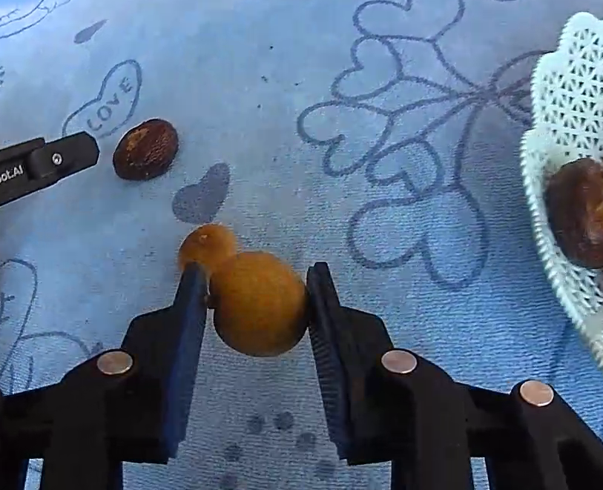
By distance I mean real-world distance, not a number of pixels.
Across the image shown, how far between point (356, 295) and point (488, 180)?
80 millimetres

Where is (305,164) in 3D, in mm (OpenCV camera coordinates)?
(2, -40, 225)

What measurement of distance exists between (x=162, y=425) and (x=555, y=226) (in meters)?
0.133

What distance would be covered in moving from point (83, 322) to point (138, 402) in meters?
0.154

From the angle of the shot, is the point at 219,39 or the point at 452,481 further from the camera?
the point at 219,39

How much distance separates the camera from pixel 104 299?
212 millimetres

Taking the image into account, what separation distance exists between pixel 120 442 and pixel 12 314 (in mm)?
200

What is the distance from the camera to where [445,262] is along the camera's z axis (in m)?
0.183

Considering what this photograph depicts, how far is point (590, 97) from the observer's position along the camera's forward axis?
170 mm

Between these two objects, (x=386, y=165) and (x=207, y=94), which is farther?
(x=207, y=94)

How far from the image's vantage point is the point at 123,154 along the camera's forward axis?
0.234 meters

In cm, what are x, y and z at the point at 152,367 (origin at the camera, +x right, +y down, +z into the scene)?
(-2.7, 2.4, 8.1)

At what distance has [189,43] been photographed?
30.1 cm

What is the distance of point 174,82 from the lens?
0.930ft

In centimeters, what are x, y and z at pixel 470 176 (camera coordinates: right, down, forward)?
(7.8, -2.9, 19.8)

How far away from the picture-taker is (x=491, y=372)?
0.513ft

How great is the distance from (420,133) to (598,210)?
4.24 inches

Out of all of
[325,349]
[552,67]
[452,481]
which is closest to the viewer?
[452,481]

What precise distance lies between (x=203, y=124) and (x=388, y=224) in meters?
0.129

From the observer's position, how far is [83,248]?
231 mm

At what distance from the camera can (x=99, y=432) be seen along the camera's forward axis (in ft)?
0.204

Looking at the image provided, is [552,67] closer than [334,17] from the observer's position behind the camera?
Yes

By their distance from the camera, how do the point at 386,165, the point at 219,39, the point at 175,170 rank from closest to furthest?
the point at 386,165, the point at 175,170, the point at 219,39
